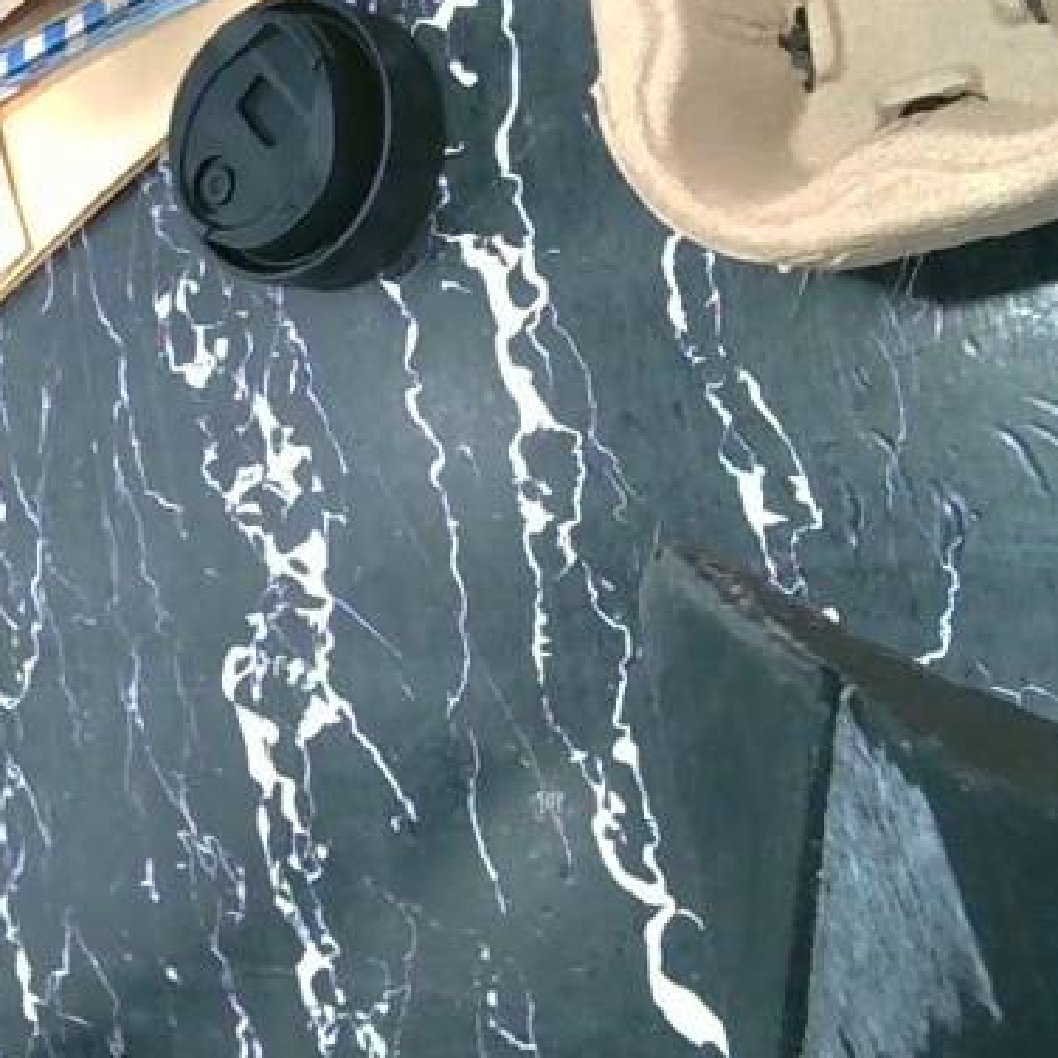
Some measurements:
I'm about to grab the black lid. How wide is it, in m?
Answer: 0.086
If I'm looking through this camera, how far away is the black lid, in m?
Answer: 0.354
